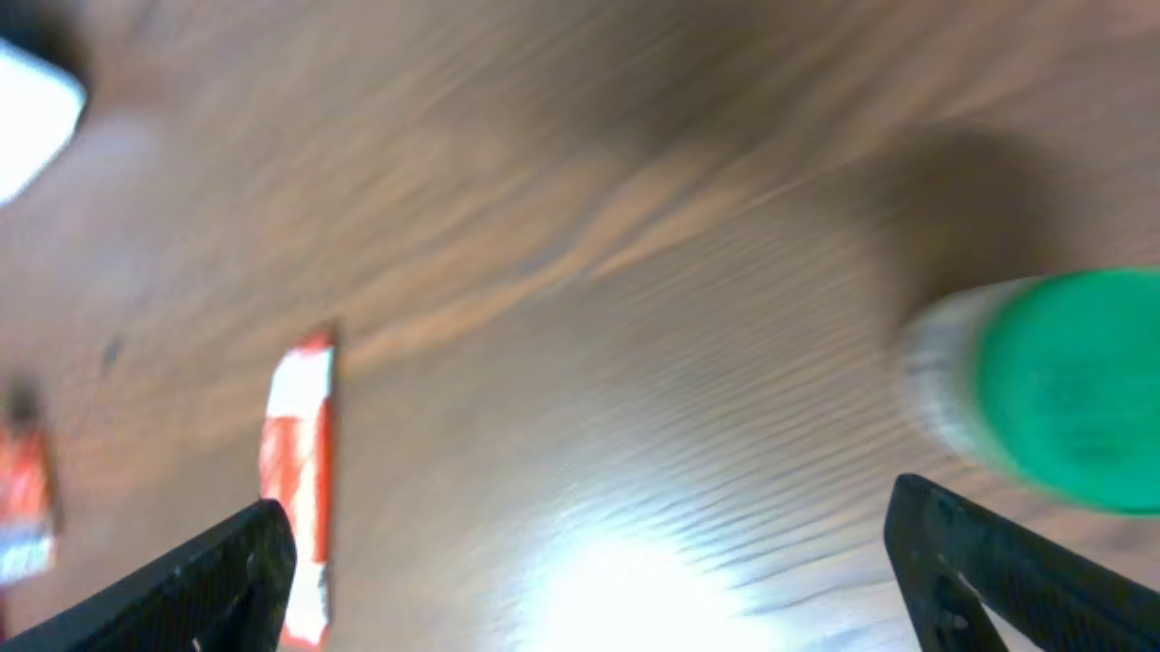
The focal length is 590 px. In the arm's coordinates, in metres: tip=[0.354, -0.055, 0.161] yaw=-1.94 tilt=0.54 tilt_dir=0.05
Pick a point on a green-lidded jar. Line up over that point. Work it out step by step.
Green-lidded jar: pixel (1034, 350)
Where the gripper would land: (667, 424)
Gap right in the picture: about 0.104 m
Gap up in the picture: about 0.032 m
Picture right, in the arm's axes = (cos(yaw), sin(yaw)) = (cos(-1.94), sin(-1.94)) = (-0.361, -0.933)
Picture up, in the arm's axes = (-sin(yaw), cos(yaw)) = (0.933, -0.361)
Move = gap right * picture right + gap up * picture up = 0.104 * (-0.361, -0.933) + 0.032 * (0.933, -0.361) = (-0.008, -0.109) m
Target = tip + move = (0.354, -0.055) + (-0.008, -0.109) = (0.346, -0.164) m
Distance to move = sqrt((-0.008)^2 + (-0.109)^2) = 0.109 m
Lined up already (within 0.02 m)? 0.109 >= 0.02, so no
